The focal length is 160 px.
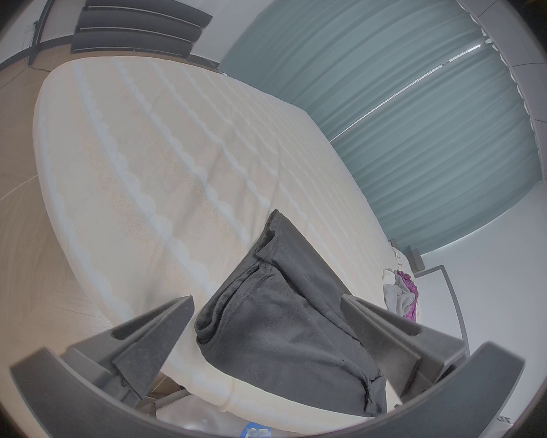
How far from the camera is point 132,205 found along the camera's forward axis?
0.394 feet

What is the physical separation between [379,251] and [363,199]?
531mm

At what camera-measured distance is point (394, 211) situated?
4.931 ft

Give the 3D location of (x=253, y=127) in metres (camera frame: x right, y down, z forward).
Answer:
(-0.049, -0.224, 0.363)

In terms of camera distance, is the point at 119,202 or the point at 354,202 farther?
the point at 354,202

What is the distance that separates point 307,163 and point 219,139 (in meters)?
0.34

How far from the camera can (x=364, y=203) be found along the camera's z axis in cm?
111.0

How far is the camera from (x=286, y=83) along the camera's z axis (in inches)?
54.41

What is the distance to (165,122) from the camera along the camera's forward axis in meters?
0.18

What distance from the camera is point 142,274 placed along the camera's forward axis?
0.11m

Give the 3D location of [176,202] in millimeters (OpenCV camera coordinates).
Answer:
(-103, -18, 155)

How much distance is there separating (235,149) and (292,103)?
162.2 cm

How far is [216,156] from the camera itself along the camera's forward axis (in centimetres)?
22.6

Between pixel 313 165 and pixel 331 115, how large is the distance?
4.021 feet

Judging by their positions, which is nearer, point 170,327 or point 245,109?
point 170,327

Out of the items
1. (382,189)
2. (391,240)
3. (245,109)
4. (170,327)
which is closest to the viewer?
(170,327)

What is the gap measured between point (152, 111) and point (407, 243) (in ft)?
7.73

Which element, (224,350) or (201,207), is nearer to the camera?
(224,350)

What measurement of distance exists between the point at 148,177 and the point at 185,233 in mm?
73

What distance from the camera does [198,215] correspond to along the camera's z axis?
0.556 feet

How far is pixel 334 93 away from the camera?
4.102 ft

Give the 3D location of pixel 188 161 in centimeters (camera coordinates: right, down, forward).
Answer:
(-11.0, -7.5, 18.6)

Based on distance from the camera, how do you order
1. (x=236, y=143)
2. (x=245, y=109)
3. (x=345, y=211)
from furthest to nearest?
1. (x=345, y=211)
2. (x=245, y=109)
3. (x=236, y=143)
